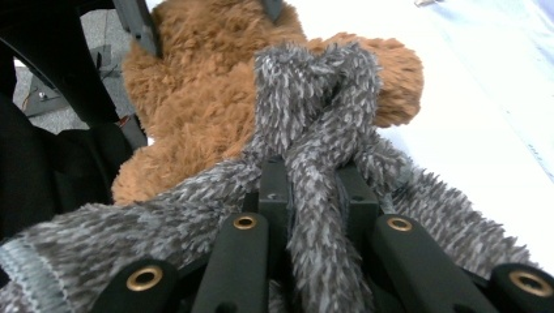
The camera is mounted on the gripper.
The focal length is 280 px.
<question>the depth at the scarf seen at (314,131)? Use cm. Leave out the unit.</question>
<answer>9.3</answer>
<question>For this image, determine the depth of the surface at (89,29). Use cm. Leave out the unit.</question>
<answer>145.4</answer>
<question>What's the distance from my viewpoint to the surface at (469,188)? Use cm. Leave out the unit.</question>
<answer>20.8</answer>
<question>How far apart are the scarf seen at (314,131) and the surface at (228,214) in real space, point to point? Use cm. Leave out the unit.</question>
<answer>3.9</answer>
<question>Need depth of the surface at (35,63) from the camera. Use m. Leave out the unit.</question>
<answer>0.402</answer>
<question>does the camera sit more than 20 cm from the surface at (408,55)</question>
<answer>no</answer>
